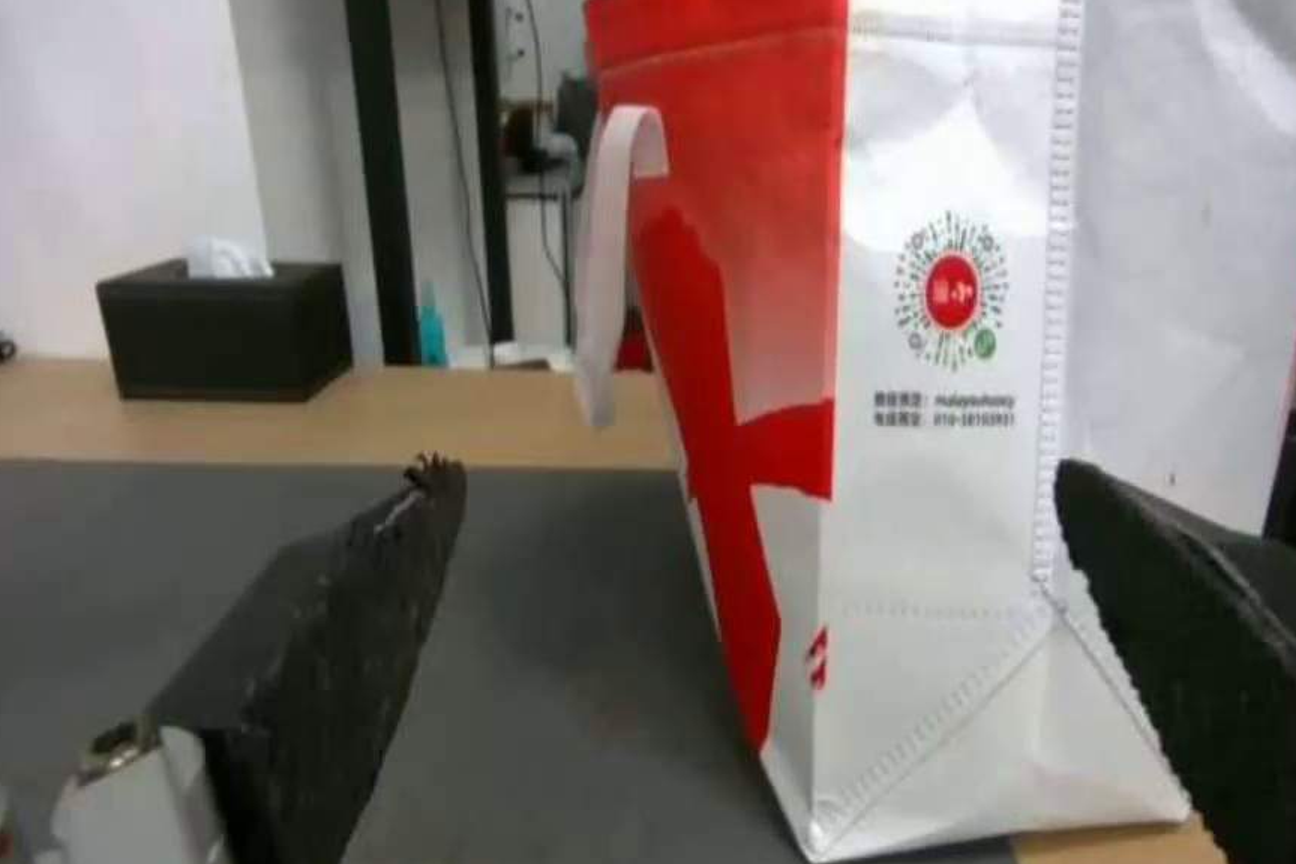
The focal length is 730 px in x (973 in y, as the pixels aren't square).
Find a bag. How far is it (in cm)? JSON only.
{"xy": [972, 213], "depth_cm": 27.6}
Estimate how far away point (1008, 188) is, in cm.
27.4
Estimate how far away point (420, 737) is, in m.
0.405
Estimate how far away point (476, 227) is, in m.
1.483
